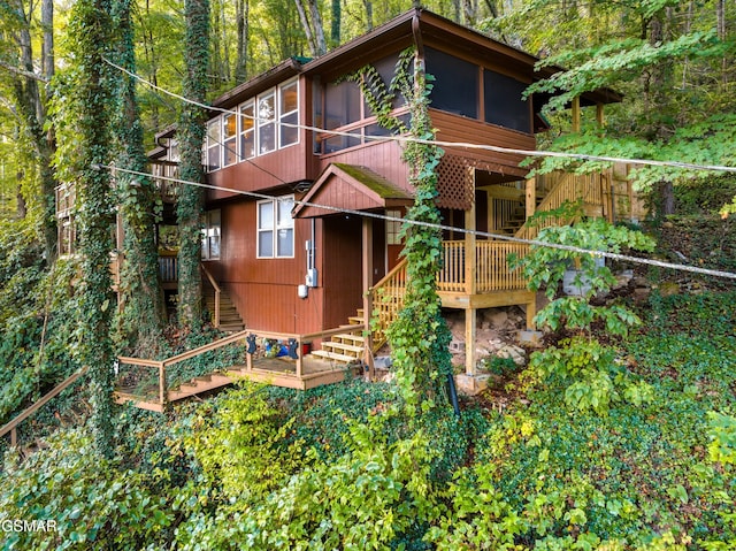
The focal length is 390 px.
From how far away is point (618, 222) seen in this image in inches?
403

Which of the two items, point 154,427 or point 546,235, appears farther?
point 154,427

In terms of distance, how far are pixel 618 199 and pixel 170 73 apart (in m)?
20.4

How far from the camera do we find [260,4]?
2205 cm

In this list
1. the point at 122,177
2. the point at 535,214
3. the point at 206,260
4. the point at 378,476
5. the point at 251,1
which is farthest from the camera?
the point at 251,1

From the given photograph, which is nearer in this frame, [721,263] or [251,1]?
[721,263]

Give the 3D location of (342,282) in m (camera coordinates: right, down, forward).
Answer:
(-0.62, 0.16, 9.29)

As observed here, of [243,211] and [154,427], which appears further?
[243,211]

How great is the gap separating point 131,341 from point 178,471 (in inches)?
200

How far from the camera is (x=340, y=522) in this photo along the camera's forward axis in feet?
15.4

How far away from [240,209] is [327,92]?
4.38 m

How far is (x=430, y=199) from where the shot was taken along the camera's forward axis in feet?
21.1

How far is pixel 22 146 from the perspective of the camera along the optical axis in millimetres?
13688

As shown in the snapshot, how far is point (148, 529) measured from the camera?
5.38 meters

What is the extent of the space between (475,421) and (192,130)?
1039cm

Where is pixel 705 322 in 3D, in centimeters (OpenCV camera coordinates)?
(611, 85, 705)

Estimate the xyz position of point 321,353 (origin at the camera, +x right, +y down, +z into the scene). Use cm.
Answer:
(-99, 167, 831)

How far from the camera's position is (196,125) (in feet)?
36.1

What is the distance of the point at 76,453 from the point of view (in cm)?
752

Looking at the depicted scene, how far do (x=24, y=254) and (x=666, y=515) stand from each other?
21.0 meters

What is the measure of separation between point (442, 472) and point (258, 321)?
6920 millimetres

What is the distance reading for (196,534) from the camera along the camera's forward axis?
4.81 meters

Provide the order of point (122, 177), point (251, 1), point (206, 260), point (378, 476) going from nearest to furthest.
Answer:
point (378, 476), point (122, 177), point (206, 260), point (251, 1)
